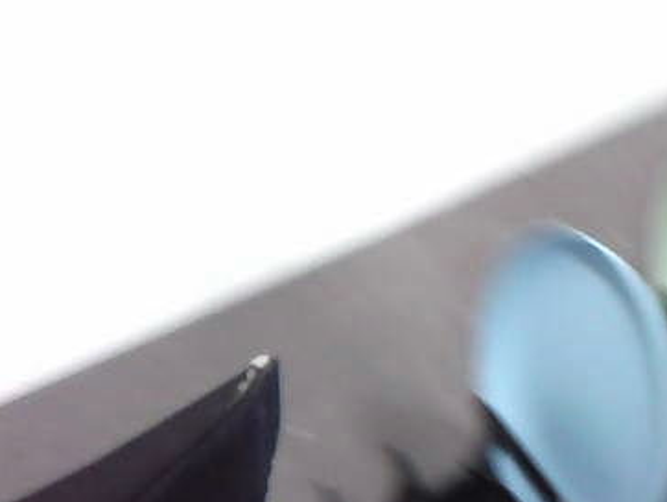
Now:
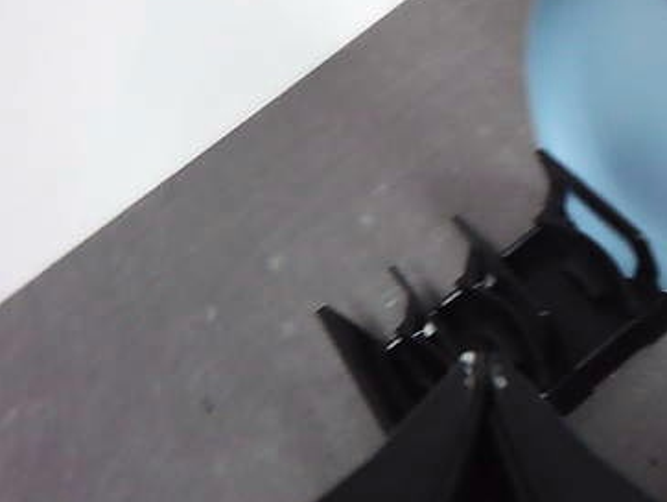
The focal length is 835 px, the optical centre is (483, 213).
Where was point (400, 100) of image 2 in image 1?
[359, 325]
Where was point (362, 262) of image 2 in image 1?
[290, 476]
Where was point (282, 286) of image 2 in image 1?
hidden
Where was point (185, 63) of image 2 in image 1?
[168, 252]
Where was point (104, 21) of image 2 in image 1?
[107, 202]
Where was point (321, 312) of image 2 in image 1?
out of view
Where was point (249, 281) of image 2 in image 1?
hidden
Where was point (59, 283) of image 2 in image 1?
out of view
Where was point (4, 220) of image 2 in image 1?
out of view
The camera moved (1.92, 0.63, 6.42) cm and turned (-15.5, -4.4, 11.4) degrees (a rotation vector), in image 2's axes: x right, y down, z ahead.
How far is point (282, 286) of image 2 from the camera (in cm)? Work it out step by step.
In image 1: hidden, so can't triangulate
Depth ≈ 65.4 cm
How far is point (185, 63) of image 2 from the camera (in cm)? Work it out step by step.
In image 1: (168, 252)
Lens distortion: small
Without the rotation = (168, 252) rotated by (15.5, 4.4, -11.4) degrees = (227, 82)
Parallax in x = 227 − 185 = 42 px
Pixels from centre = 227 − 483 = -256 px
Depth = (focal length × move right − pixels from centre × move ahead) ÷ parallax = (835 × 1.92 − (-256) × 6.42) ÷ 42 = (1603.2 − (-1643.52)) ÷ 42 = 3246.72 ÷ 42 = 77.3 cm
